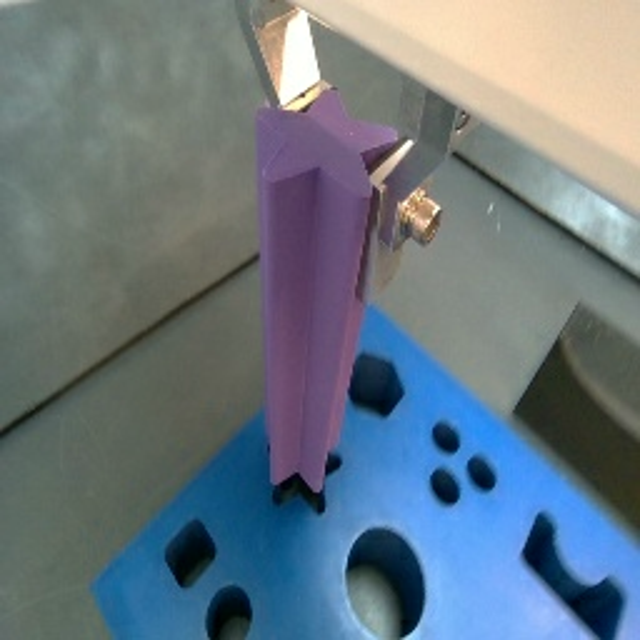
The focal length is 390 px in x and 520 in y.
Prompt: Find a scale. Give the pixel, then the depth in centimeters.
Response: There isn't a scale in this view.

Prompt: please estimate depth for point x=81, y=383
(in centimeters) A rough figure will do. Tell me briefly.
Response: Estimated at 31 cm.

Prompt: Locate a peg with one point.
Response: x=313, y=288

